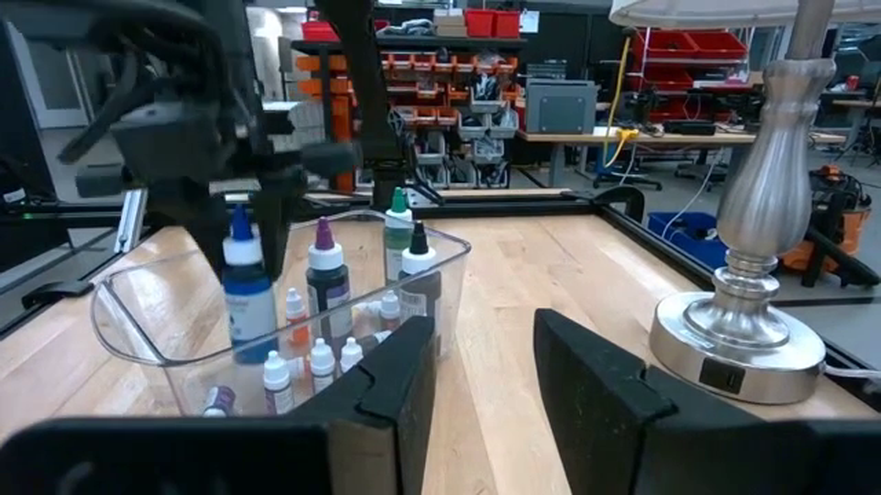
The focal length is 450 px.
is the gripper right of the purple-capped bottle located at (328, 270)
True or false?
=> True.
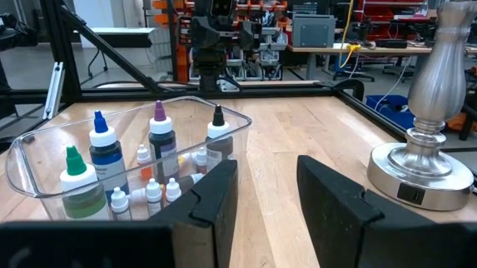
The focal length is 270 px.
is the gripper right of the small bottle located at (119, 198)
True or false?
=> True.
